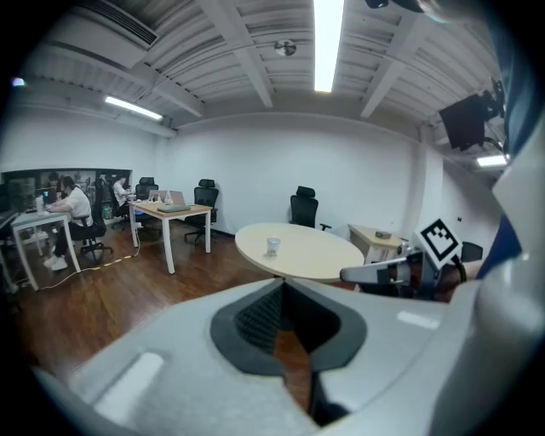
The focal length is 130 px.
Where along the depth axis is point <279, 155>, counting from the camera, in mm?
2045 mm

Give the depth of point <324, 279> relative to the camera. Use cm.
49.4 cm

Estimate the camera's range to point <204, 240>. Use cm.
213.6 cm

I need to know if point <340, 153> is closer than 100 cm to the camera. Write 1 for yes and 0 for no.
0

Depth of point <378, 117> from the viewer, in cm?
147.2 cm

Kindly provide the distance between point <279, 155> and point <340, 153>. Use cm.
100.5 cm

